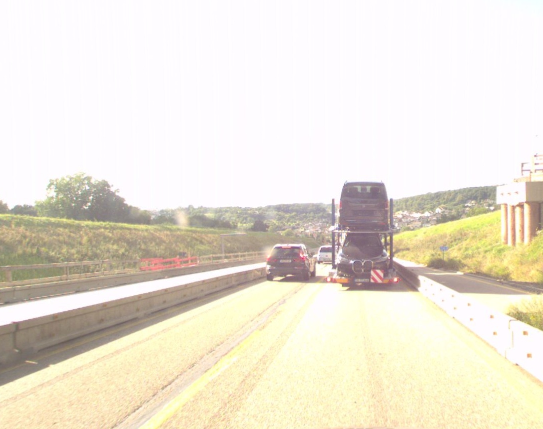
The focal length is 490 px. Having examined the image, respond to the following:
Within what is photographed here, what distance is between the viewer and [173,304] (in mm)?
12934

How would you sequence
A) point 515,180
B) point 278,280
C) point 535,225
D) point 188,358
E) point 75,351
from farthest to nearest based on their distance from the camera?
point 515,180 > point 535,225 > point 278,280 > point 75,351 > point 188,358

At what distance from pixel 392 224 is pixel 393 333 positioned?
39.2ft

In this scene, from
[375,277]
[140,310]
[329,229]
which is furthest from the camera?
[329,229]

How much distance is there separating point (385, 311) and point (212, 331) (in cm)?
403

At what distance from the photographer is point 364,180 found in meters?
17.0

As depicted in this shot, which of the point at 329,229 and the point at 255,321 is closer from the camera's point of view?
the point at 255,321

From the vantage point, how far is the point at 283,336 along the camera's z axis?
801cm

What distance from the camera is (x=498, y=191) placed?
3362cm

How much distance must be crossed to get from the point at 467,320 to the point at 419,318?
1310 millimetres

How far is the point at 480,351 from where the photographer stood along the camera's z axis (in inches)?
247

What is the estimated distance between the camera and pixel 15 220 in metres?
80.8

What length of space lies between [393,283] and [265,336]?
890 cm

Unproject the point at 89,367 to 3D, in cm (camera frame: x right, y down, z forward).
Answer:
(-225, 195, 659)

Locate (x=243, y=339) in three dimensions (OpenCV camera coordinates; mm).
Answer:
(-383, 2025, 8012)

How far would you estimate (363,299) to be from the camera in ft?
43.7

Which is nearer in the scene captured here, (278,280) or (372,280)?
(372,280)

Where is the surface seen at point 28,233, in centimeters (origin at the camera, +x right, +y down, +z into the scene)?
(-3375, 288, 7601)

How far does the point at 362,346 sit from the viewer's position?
7.14 meters

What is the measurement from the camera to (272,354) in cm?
698

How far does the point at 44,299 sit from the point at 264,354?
14277 mm

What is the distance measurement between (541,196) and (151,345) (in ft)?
89.8

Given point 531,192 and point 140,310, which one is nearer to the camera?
point 140,310
